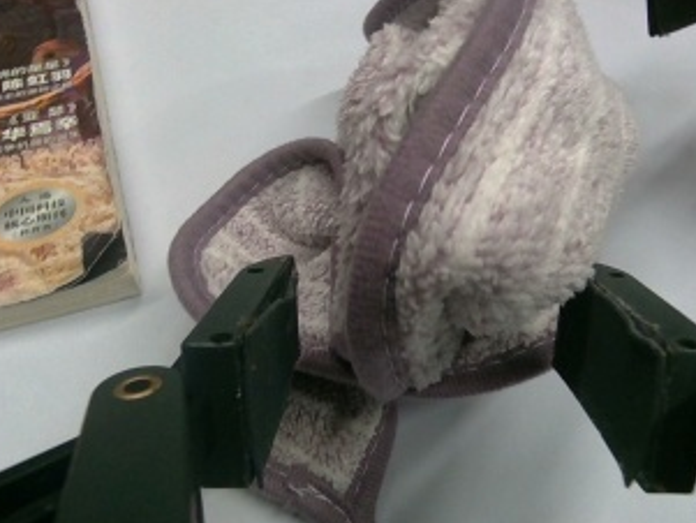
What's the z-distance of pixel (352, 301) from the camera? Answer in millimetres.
about 82 mm

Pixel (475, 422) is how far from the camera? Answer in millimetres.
about 135 mm

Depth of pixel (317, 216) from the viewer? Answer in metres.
about 0.155 m

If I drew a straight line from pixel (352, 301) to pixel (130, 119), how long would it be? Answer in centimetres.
about 17.8 cm

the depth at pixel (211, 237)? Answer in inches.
about 6.4 in

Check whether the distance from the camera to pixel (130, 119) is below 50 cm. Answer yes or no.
yes

